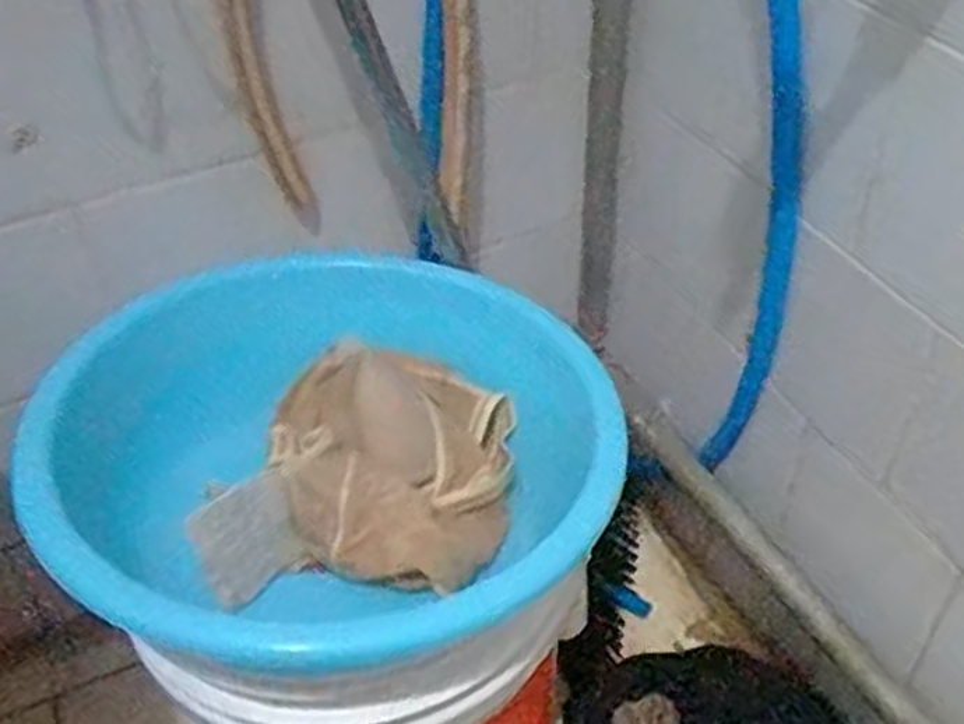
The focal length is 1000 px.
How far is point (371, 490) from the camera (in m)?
0.616
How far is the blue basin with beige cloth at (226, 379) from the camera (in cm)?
62.6
